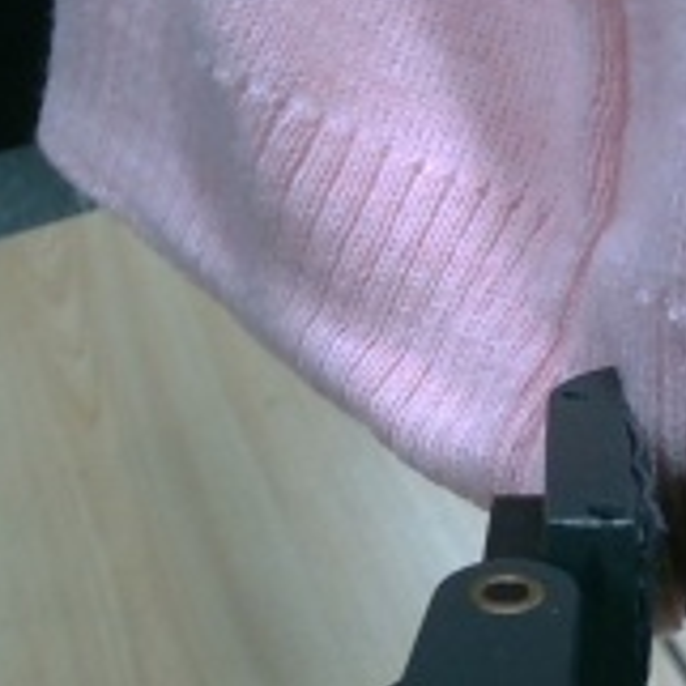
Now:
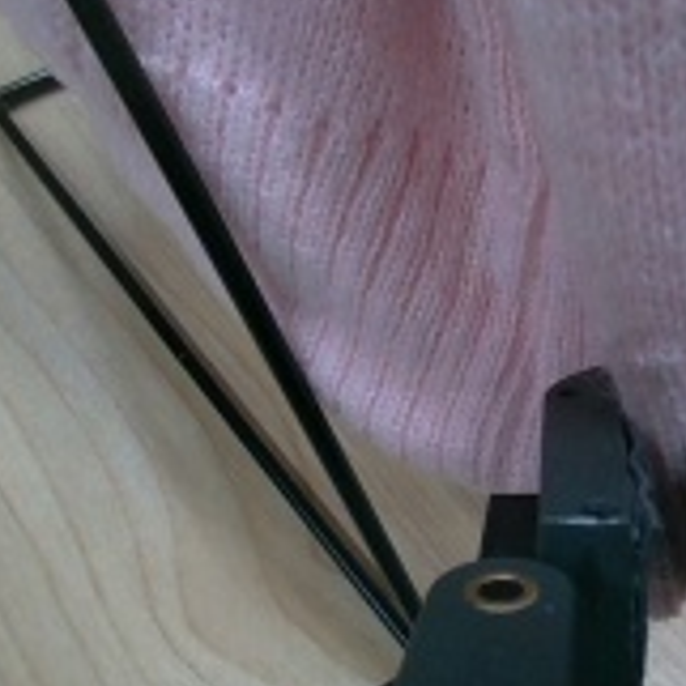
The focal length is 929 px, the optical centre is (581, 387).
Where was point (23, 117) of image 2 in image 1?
hidden
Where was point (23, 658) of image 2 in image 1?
out of view
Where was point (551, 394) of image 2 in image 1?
on the gripper
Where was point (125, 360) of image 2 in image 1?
out of view
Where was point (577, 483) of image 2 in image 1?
on the gripper
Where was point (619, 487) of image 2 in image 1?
on the gripper
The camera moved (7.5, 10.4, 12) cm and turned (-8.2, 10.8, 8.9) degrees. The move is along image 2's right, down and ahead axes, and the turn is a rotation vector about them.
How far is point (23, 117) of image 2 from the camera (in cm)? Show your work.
Same point in image 1: hidden, so can't triangulate
Depth by eye ≈ 22.5 cm
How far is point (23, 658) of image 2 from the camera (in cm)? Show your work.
Same point in image 1: out of view, so can't triangulate
Depth by eye ≈ 16.1 cm
